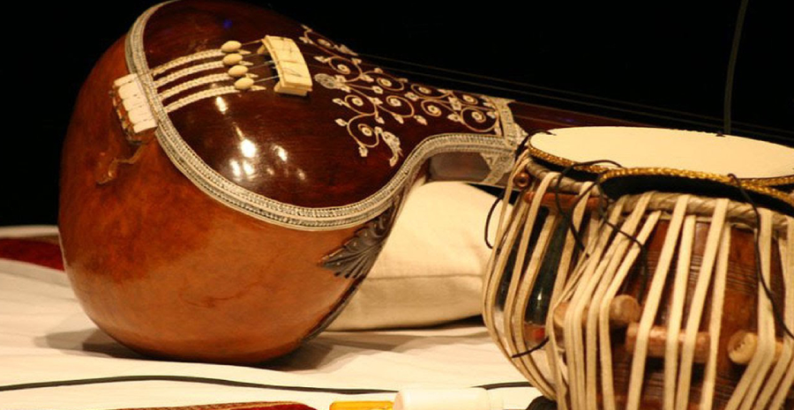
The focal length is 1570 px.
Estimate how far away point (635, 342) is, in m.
1.100
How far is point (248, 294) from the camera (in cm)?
145.8
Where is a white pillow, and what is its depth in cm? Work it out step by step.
Location: (427, 262)
Endpoints: (360, 329), (482, 191)
Size in pixels = √((482 − 360)² + (329 − 191)²) = 184 px
True size ≈ 20.0 cm
Depth = focal length × true size / size in pixels = 1570 × 20.0 / 184 = 170.7 cm
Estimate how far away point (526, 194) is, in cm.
120.2
